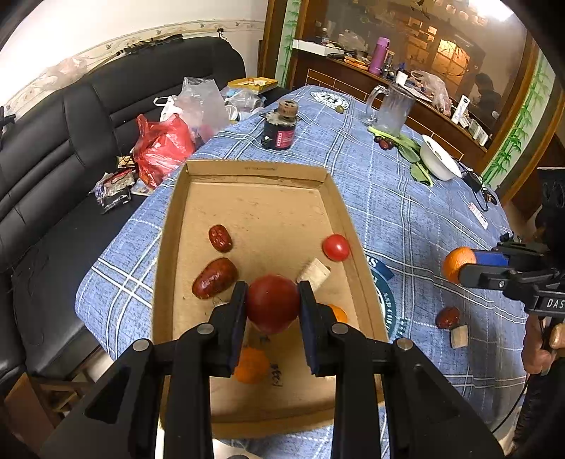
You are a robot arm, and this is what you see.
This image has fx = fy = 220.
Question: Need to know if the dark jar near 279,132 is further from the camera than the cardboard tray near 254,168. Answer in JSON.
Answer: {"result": true}

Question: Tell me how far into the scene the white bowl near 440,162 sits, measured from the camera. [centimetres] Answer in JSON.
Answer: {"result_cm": 38.4}

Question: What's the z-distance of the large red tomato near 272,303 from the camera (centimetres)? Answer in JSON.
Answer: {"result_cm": 9.9}

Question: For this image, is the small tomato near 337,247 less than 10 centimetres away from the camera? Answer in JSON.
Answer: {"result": false}

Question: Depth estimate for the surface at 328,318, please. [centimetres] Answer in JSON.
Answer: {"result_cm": 8.7}

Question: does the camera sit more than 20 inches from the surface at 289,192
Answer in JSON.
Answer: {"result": false}

